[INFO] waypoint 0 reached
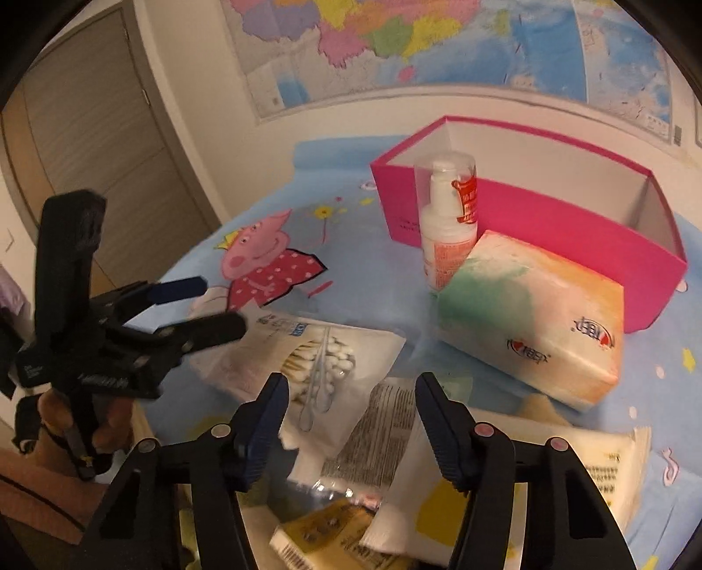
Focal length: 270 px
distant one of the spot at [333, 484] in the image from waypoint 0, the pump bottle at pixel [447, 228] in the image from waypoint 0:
The pump bottle at pixel [447, 228] in the image from waypoint 0
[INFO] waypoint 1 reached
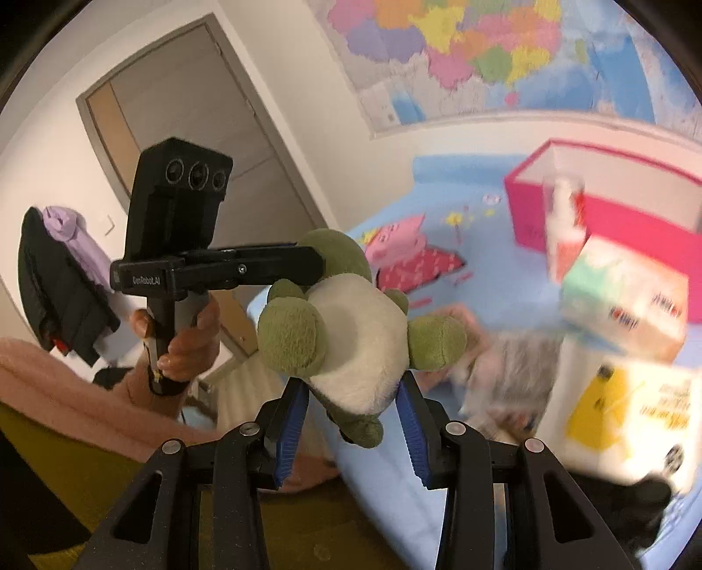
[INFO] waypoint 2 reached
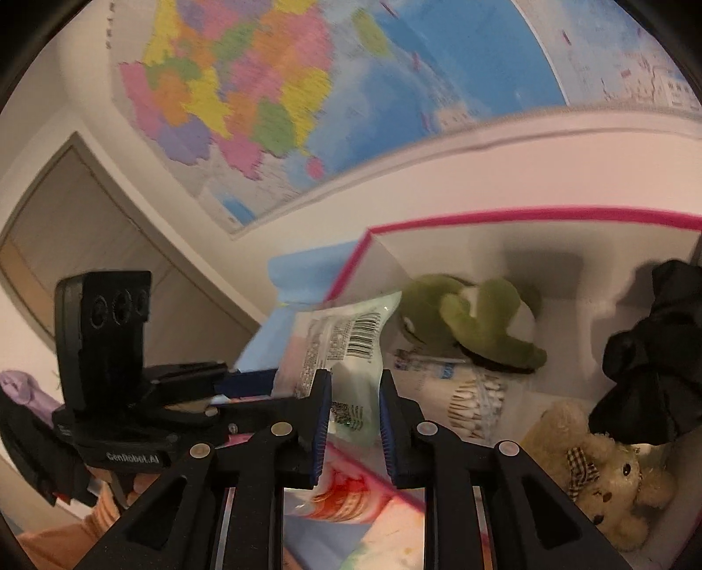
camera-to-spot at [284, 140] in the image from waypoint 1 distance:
121.0 centimetres
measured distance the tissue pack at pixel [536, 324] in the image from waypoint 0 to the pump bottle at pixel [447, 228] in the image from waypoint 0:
8.7 centimetres
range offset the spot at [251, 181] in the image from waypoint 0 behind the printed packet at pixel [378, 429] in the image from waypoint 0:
76.7 centimetres
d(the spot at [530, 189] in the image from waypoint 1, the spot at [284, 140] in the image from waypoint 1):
138.0 centimetres
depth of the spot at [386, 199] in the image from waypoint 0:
24.9 centimetres
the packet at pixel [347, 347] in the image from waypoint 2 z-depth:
13.8 centimetres
